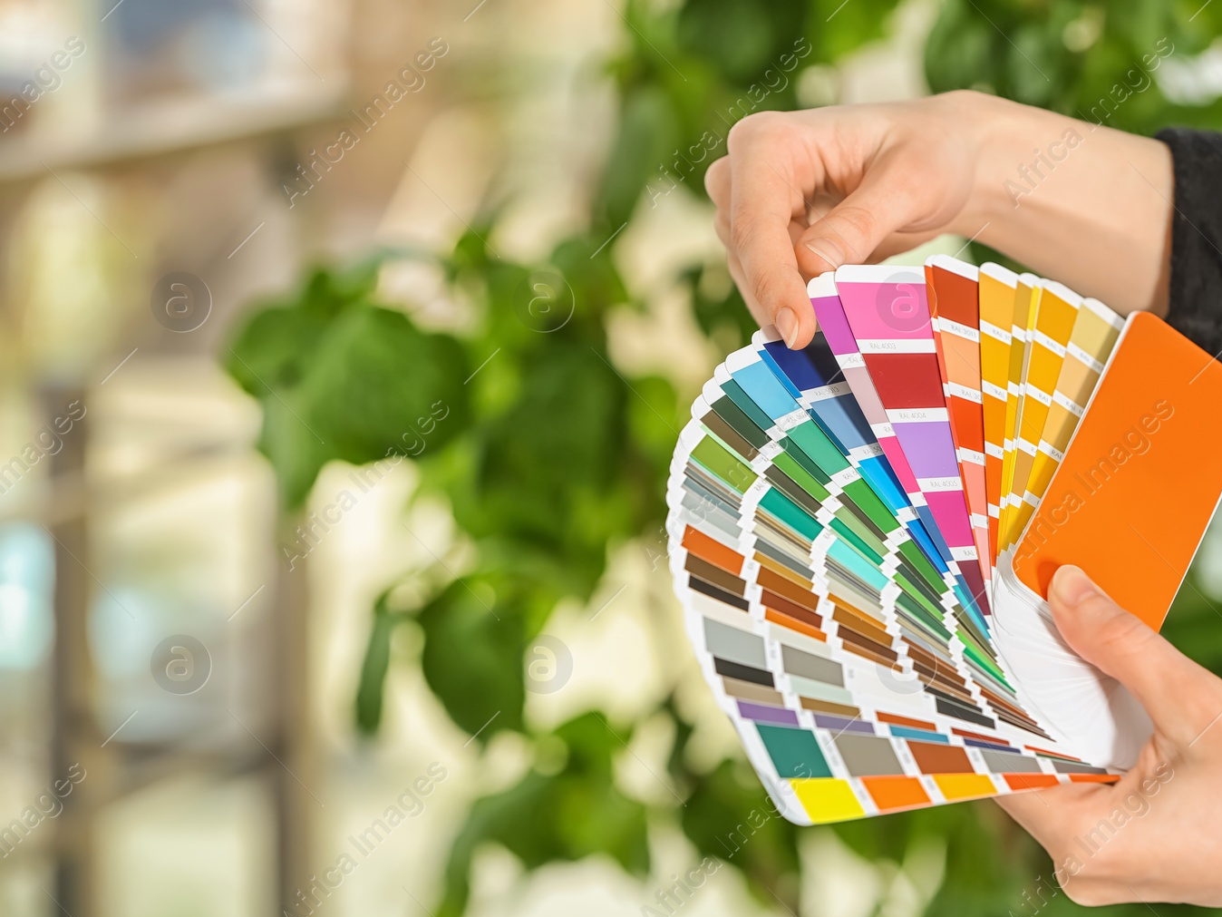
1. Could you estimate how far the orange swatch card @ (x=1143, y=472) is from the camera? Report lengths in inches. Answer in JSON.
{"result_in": 23.0}
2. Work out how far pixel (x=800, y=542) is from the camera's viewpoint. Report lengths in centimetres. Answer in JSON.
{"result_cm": 56.9}
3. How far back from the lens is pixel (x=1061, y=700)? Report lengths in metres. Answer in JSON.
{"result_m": 0.578}
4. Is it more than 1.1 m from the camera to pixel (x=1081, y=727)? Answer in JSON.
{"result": false}
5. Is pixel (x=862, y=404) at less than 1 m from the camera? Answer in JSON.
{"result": true}
